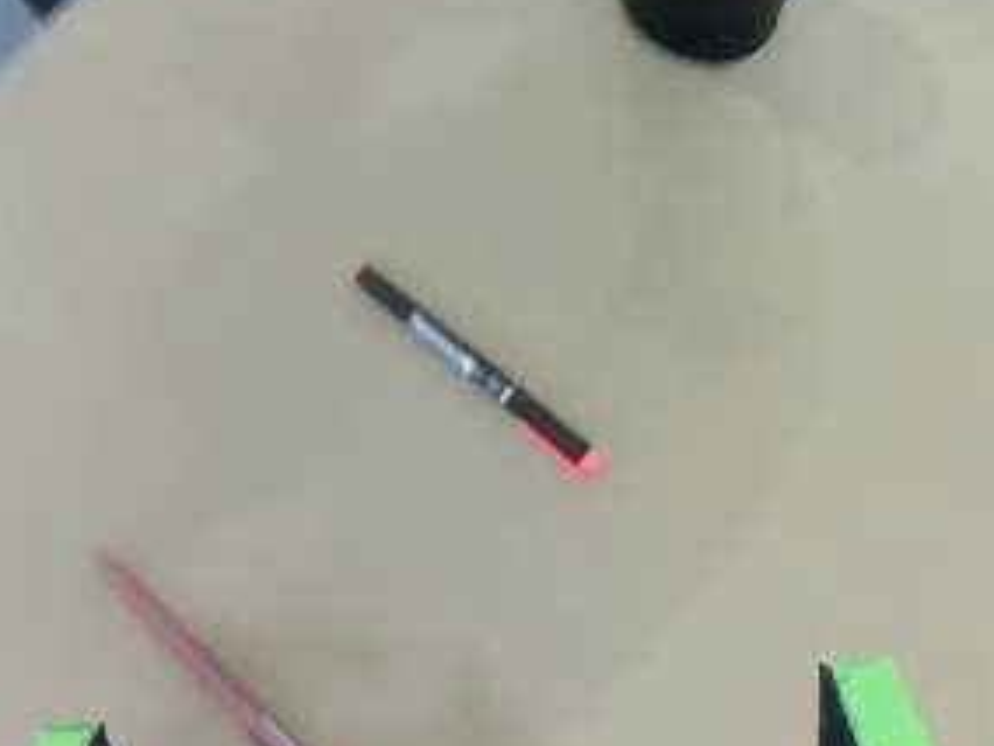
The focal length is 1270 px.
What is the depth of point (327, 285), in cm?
56.0
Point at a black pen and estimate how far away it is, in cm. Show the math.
Location: (463, 358)
Opposite edges: (356, 273), (597, 470)
Size in pixels = √((597 - 356)² + (470 - 273)²) = 311 px
Physical size ≈ 13.5 cm
Depth = focal length · physical size / size in pixels = 1270 · 13.5 / 311 = 55.1 cm
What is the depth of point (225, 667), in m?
0.515
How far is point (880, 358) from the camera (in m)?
0.559
